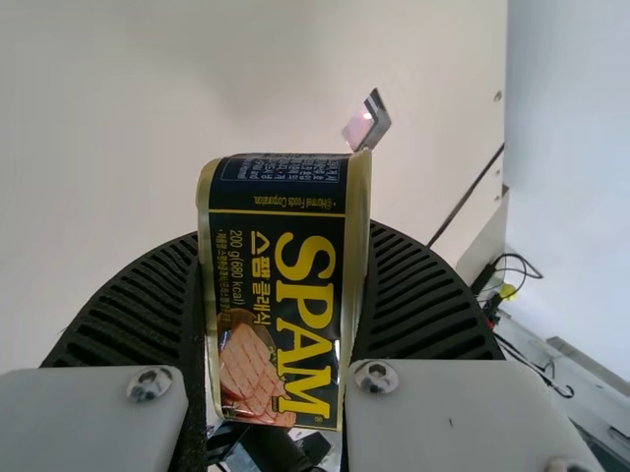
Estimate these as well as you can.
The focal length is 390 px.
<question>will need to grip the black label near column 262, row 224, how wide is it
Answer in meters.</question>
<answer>0.036m.</answer>
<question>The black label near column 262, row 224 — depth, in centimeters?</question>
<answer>10.4cm.</answer>
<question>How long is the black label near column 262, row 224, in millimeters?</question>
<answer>84mm.</answer>
